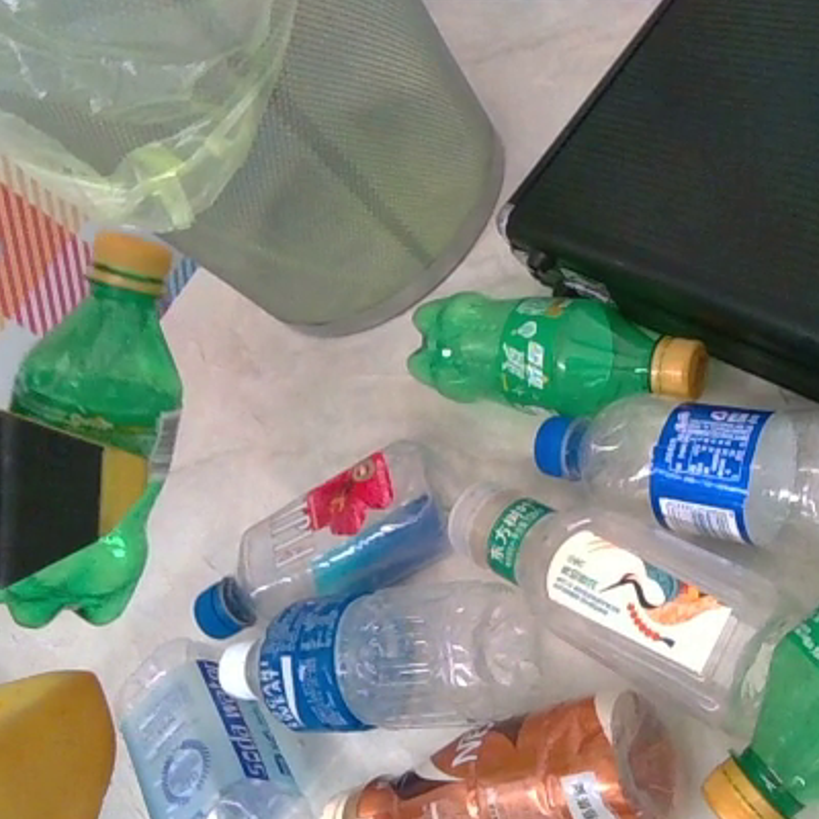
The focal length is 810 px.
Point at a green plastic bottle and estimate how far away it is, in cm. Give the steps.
Location: (551, 355)
Edge pixels: (555, 410), (561, 299)
Size in pixels = √((561 − 555)² + (410 − 299)²) = 111 px
True size ≈ 5.4 cm
Distance = focal length × true size ÷ size in pixels = 810 × 5.4 ÷ 111 = 39.4 cm
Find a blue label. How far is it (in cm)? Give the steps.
Location: (705, 447)
Edge pixels: (654, 462), (749, 476)
Size in pixels = √((749 − 654)² + (476 − 462)²) = 96 px
True size ≈ 3.9 cm
Distance = focal length × true size ÷ size in pixels = 810 × 3.9 ÷ 96 = 32.9 cm
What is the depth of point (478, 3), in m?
0.674
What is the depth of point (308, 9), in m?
0.384
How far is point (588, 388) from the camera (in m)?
0.386
